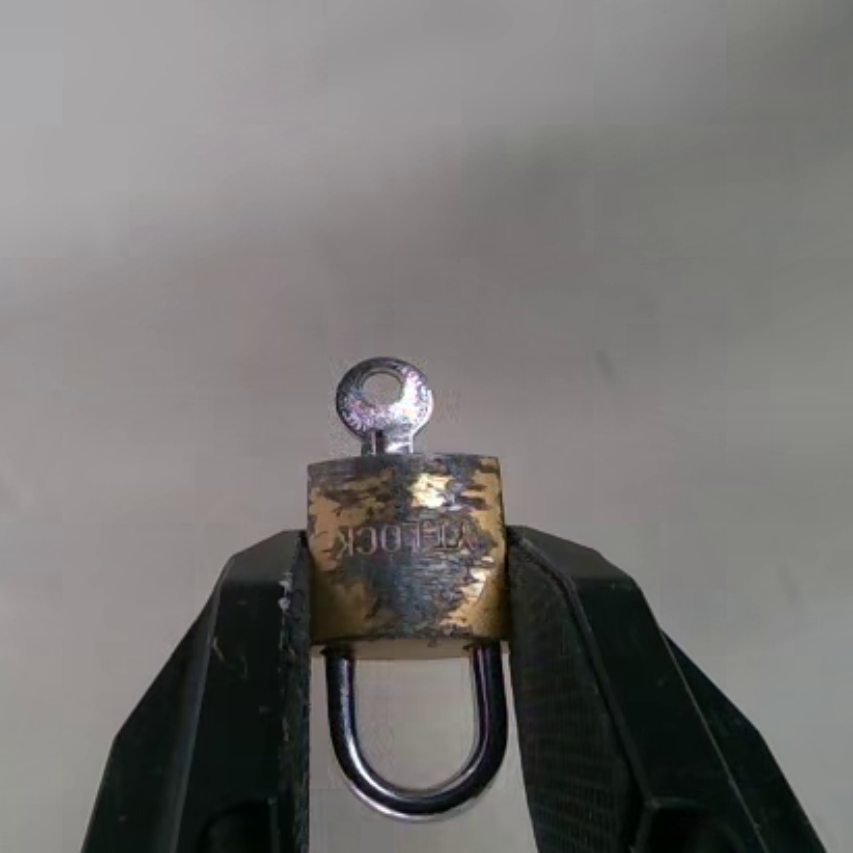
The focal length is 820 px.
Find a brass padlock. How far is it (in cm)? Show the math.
Location: (407, 540)
Endpoints: (399, 360), (418, 819)
Apparent size = √((418 − 399)² + (819 − 360)²) = 459 px
Real size ≈ 5.3 cm
Depth = focal length × real size ÷ apparent size = 820 × 5.3 ÷ 459 = 9.5 cm
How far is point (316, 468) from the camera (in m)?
0.10
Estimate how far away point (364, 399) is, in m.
0.10
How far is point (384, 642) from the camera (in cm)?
8.9
